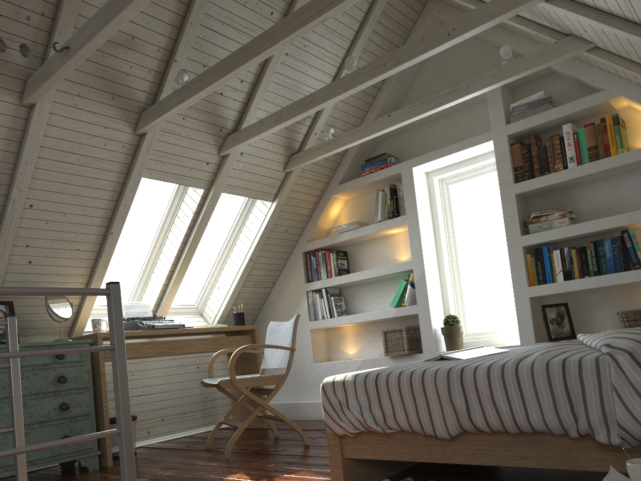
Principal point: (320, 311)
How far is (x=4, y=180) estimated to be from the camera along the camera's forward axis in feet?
9.27

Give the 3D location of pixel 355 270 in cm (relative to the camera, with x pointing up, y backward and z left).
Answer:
(34, -452, -29)

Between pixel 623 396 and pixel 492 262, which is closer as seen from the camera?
pixel 623 396

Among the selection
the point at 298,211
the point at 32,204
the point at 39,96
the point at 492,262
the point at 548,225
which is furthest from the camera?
the point at 298,211

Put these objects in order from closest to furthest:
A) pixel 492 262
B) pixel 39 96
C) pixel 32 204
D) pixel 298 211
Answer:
1. pixel 39 96
2. pixel 32 204
3. pixel 492 262
4. pixel 298 211

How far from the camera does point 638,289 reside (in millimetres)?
3197

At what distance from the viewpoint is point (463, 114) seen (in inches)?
153

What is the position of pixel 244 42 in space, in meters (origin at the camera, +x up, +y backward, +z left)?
(1.55, -3.16, 0.44)

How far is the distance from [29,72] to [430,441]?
2.44 meters

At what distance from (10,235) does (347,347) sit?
102 inches

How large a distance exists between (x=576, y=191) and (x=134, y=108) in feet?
8.73

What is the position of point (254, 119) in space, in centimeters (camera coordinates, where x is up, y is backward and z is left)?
(123, -350, 42)

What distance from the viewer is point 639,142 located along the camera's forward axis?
10.4ft

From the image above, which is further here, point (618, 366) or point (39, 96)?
point (39, 96)

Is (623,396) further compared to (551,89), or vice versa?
(551,89)

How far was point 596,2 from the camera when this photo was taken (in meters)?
2.07

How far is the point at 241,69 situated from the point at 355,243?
83.7 inches

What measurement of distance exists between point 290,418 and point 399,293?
1.45 meters

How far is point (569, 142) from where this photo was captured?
10.7ft

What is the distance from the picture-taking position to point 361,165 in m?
4.24

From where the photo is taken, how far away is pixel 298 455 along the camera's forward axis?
298 centimetres

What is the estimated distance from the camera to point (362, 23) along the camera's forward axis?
11.8 ft

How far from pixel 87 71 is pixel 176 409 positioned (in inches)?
98.8
